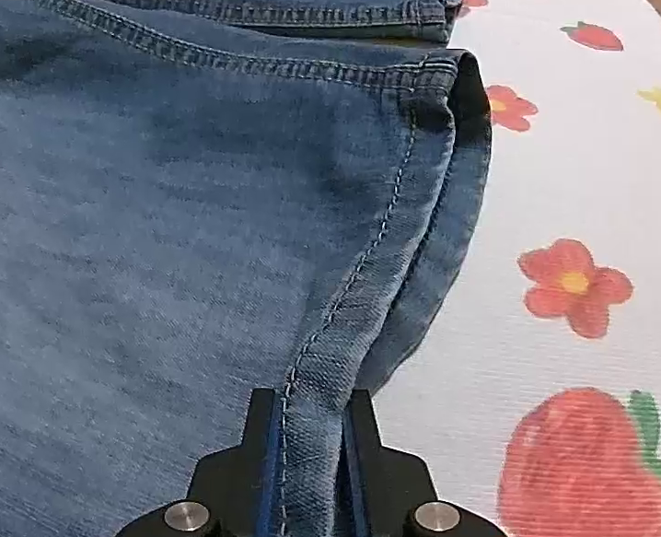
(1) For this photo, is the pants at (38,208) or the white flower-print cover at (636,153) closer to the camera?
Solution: the pants
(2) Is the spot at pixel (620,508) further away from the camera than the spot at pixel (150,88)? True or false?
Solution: false
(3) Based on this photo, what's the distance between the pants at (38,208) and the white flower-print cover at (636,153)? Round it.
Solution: ~24 centimeters
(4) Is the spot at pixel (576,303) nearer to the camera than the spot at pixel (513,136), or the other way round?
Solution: the spot at pixel (576,303)
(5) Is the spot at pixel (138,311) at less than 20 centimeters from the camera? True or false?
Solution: true
